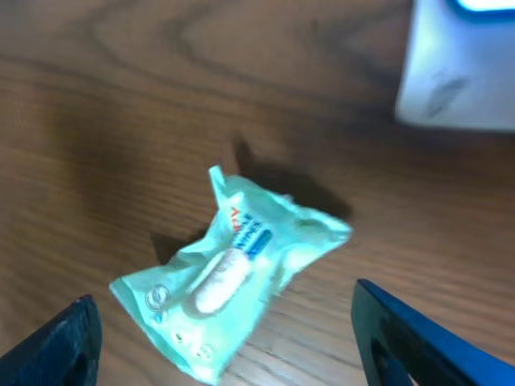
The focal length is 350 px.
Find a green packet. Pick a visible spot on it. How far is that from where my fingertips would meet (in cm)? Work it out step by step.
Where the fingertips would meet: at (215, 319), depth ≈ 9.5 cm
Green packet: at (195, 300), depth ≈ 18.3 cm
Forward = object depth - fingertip depth = 18.3 - 9.5 = 8.8 cm
Right of the fingertips ≈ -1.0 cm
Down from the fingertips ≈ 2.3 cm
Total distance = sqrt(forward^2 + right^2 + down^2) = sqrt(8.8^2 + (-1.0)^2 + 2.3^2) = 9.2 cm
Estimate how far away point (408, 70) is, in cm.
15.2
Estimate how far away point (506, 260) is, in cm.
17.0
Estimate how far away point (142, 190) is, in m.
0.247
